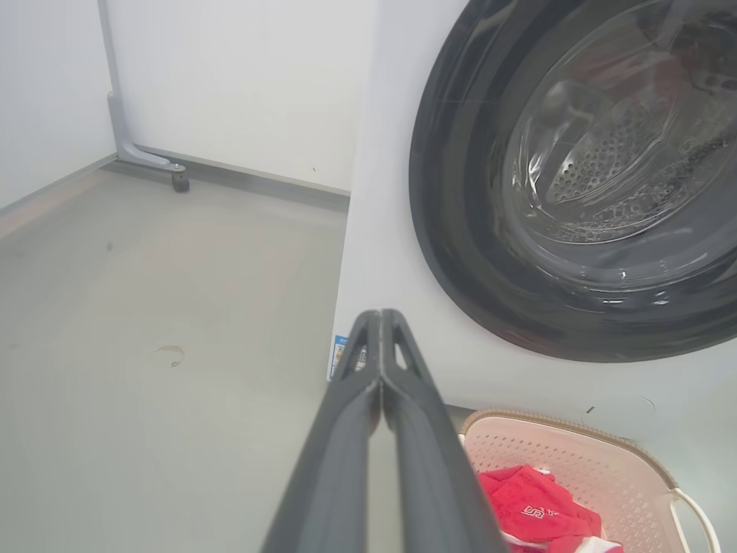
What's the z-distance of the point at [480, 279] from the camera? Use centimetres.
45.5
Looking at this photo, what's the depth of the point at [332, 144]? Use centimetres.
113.8
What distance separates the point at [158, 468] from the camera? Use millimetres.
543
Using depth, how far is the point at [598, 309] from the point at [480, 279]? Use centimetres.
15.6
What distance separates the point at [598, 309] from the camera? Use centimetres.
45.3
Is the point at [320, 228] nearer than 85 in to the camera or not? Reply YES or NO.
YES
